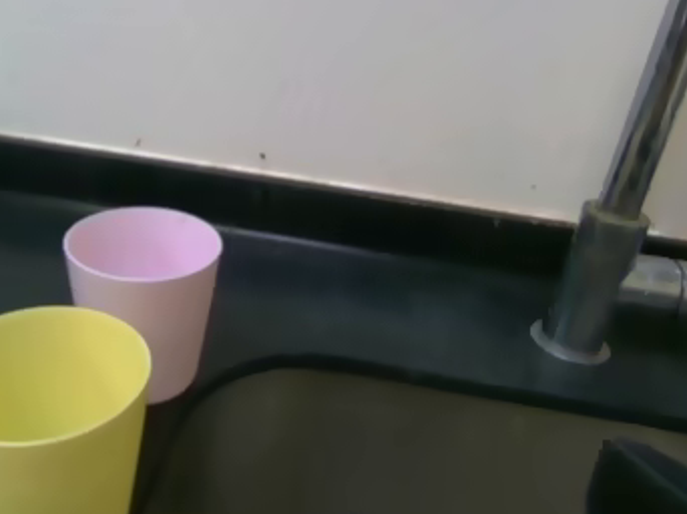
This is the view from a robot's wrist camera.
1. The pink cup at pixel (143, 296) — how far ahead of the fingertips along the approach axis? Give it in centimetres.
about 17.4cm
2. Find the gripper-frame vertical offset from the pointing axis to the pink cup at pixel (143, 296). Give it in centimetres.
down 9.0cm
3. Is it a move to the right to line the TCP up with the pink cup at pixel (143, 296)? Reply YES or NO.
NO
